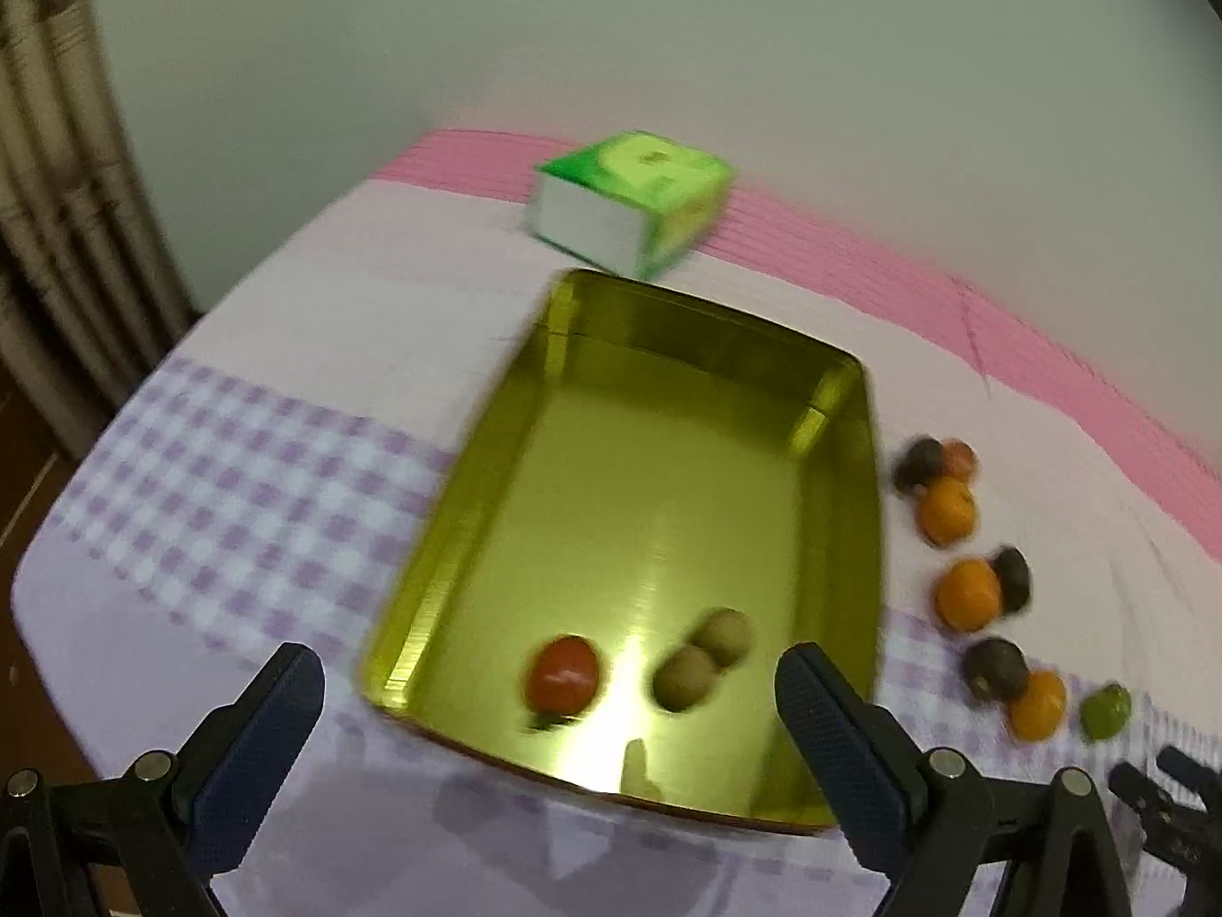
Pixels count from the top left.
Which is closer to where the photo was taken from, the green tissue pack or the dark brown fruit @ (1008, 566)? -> The dark brown fruit.
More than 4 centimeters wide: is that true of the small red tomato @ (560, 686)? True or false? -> False.
